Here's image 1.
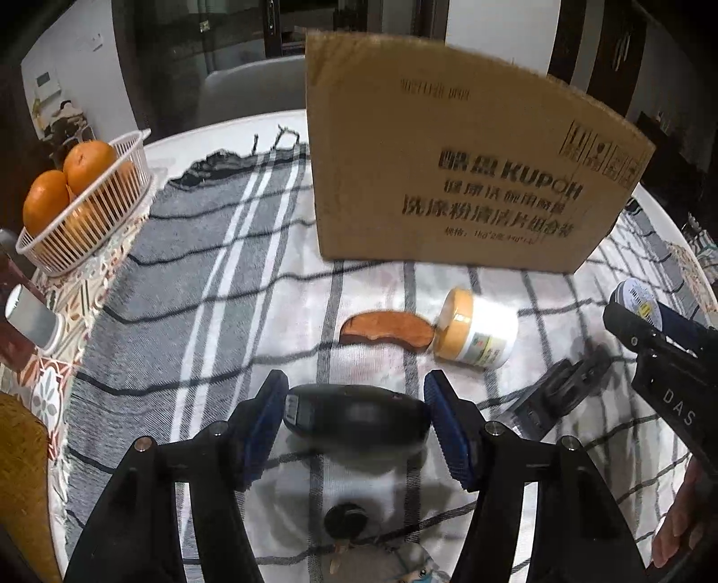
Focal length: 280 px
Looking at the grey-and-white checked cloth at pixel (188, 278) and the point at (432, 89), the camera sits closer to the point at (432, 89).
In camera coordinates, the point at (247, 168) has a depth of 28.0 centimetres.
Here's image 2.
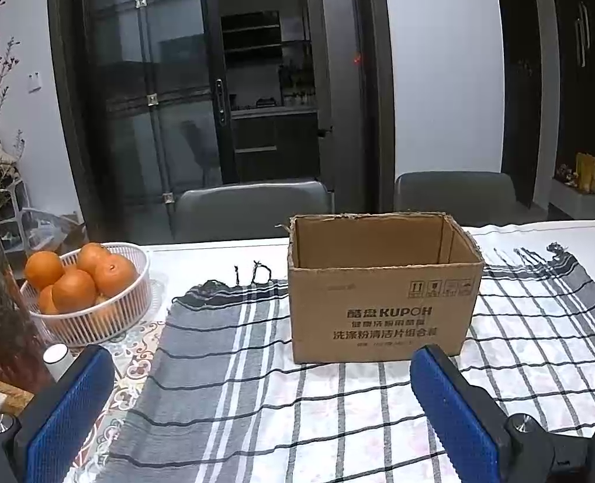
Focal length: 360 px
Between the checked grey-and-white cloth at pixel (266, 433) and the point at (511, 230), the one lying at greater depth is the point at (511, 230).
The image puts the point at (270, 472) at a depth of 31.0 centimetres.
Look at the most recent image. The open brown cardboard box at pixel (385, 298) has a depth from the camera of 39.8 centimetres.
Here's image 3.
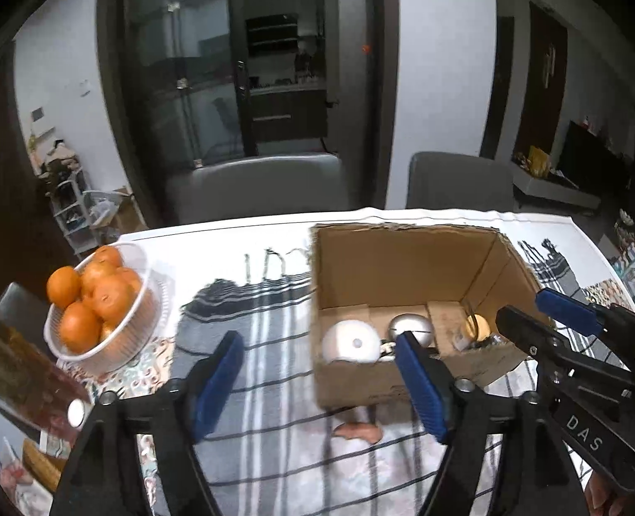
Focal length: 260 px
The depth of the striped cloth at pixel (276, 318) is 35.4 centimetres.
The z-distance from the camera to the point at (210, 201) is 53.7 centimetres.
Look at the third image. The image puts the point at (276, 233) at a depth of 50.0 centimetres.
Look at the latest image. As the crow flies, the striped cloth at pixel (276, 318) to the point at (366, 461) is 22.6 centimetres.
